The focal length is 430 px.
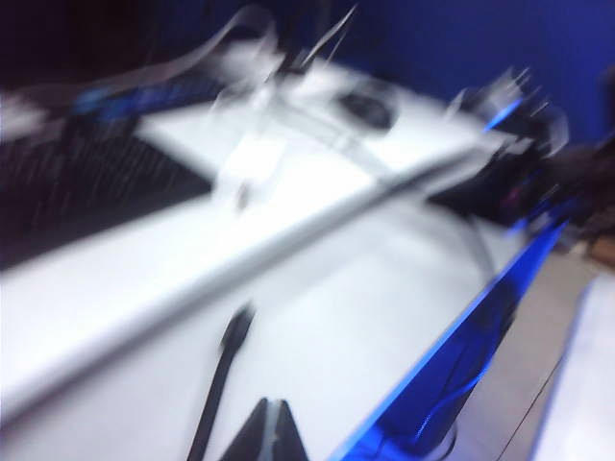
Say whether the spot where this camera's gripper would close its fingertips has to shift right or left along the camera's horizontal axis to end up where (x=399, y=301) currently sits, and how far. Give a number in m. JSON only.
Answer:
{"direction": "right", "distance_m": 0.076}

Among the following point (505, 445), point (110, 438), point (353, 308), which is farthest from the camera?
point (505, 445)

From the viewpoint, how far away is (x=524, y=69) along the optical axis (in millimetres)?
714

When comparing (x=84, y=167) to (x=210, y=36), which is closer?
(x=84, y=167)

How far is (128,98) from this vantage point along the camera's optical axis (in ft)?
1.585

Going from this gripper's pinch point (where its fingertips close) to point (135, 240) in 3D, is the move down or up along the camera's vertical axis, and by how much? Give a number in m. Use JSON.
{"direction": "up", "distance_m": 0.032}

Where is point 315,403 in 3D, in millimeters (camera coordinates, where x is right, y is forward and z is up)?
(0, 269, -106)

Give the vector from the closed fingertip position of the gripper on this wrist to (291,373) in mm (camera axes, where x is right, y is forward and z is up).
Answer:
(-6, 189, -54)

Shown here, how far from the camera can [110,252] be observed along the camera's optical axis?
0.292 metres

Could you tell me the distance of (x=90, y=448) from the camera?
0.242 m

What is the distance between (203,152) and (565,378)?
0.373 meters

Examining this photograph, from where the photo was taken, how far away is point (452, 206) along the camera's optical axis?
1.430 feet

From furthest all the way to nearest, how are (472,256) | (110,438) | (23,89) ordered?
(23,89)
(472,256)
(110,438)

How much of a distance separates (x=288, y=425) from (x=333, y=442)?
0.609 ft

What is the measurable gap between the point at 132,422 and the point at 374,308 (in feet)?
0.596

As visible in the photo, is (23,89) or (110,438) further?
(23,89)

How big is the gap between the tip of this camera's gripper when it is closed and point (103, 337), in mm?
184

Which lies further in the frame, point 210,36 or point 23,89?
point 210,36

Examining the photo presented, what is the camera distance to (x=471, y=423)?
105.3cm

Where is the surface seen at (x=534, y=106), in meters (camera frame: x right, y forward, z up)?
(0.360, 0.721, 0.207)

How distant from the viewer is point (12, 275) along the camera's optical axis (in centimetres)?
26.4

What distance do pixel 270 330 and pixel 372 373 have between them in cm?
7.6

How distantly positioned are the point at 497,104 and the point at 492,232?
1.074 feet

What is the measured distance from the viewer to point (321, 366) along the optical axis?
0.291 metres

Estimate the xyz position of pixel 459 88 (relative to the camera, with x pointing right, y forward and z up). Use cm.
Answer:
(26.1, 79.4, 25.9)

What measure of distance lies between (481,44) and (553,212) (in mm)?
471

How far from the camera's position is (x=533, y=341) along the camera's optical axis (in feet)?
4.215
